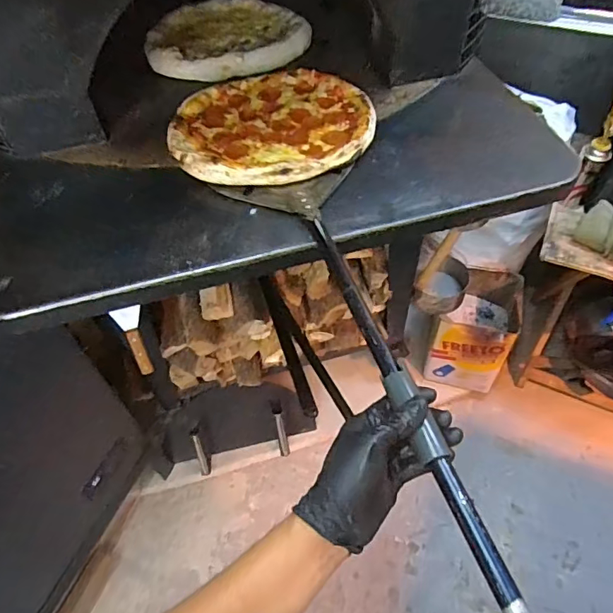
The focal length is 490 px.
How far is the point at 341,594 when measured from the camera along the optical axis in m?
1.35

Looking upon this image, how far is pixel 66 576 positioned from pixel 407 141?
4.176 ft

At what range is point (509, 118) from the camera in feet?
2.48

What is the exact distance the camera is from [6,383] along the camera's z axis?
925mm

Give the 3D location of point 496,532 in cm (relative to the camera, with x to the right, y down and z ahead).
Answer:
(54.3, 64.7, 140.8)

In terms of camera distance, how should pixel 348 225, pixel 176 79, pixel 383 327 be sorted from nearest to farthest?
pixel 348 225, pixel 176 79, pixel 383 327

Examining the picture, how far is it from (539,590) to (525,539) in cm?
12.8

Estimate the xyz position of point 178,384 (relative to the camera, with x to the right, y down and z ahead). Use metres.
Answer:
(-0.367, 0.223, 1.414)

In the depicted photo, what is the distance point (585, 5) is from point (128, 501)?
188.0 cm

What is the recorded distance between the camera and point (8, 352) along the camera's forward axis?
894 mm

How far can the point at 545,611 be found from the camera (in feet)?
4.36

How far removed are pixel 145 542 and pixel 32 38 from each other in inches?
53.38

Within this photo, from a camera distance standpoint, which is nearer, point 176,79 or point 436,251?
point 176,79

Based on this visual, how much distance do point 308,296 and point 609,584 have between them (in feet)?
3.78

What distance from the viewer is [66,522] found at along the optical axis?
1.19 m

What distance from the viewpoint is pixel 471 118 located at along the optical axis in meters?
0.76

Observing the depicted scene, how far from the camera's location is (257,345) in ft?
4.52

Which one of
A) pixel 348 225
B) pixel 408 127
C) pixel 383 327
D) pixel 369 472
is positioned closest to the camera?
pixel 369 472

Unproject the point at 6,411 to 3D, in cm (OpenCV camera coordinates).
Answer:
(-57.7, 20.1, 95.1)

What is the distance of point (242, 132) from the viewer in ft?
2.31

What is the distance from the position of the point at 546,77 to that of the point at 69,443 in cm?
159.1

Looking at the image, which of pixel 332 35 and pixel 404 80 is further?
pixel 332 35
